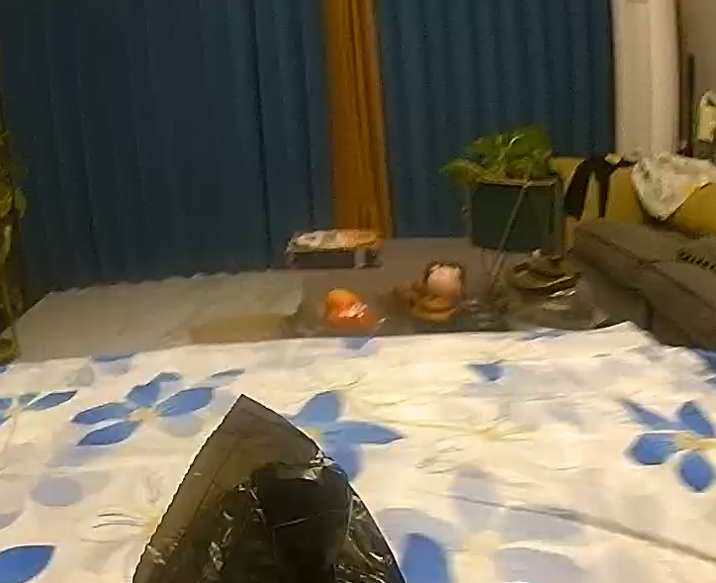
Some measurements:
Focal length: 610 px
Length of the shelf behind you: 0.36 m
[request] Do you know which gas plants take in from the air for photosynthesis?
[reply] Carbon dioxide
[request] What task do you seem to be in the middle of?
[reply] I seem to be handling something dark over a flower-print sheet, but the exact task isn't clear.
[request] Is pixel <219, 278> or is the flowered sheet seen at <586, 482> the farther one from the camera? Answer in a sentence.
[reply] Pixel <219, 278> is further.
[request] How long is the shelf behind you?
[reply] 0.36 m
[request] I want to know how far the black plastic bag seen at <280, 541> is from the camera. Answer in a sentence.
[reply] It's about 0.11 m away.
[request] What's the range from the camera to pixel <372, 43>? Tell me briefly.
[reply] Maybe 3.00 m.
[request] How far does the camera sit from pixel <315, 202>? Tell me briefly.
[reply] Roughly 3.20 m from the viewpoint.
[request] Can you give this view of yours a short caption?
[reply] Living room beyond a floral sheet
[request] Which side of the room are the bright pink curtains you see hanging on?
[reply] The curtains are blue and orange-brown, not pink.
